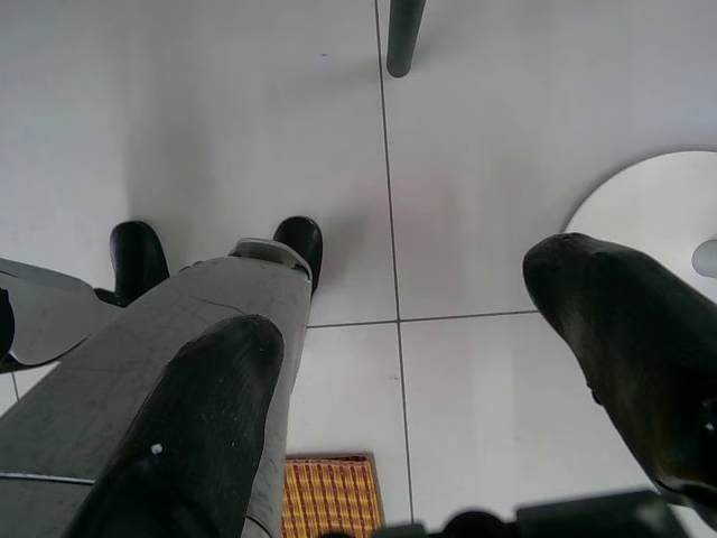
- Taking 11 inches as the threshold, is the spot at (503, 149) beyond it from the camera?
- yes
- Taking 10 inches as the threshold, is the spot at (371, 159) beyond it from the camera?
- yes
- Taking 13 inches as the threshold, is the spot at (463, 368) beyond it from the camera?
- yes
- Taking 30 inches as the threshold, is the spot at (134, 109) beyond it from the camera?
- no
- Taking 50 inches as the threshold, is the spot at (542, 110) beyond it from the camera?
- no
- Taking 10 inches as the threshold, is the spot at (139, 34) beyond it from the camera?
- yes
